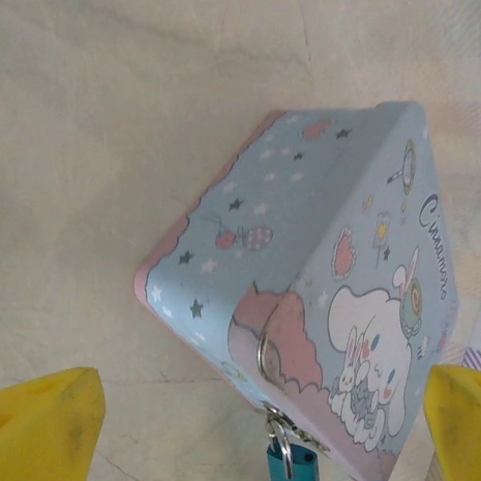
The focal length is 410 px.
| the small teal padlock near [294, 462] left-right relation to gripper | right |
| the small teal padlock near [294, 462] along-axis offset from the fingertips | 5.8 centimetres |
